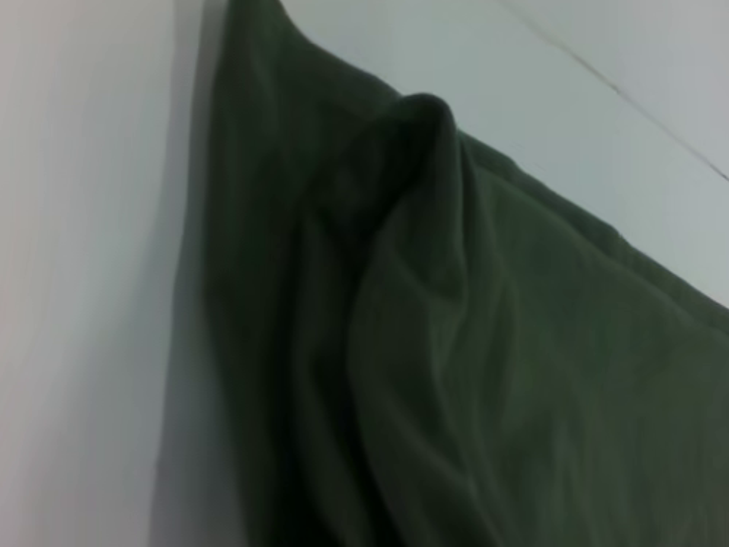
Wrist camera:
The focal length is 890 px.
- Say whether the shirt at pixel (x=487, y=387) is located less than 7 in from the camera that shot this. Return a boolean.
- false
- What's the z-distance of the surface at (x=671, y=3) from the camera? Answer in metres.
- 0.529 m
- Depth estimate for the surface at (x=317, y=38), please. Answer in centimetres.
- 29.1 cm
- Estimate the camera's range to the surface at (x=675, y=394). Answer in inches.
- 14.6 in
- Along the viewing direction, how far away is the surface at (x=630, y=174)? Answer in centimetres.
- 42.7 cm
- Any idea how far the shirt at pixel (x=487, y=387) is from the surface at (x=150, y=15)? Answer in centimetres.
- 15.3 cm
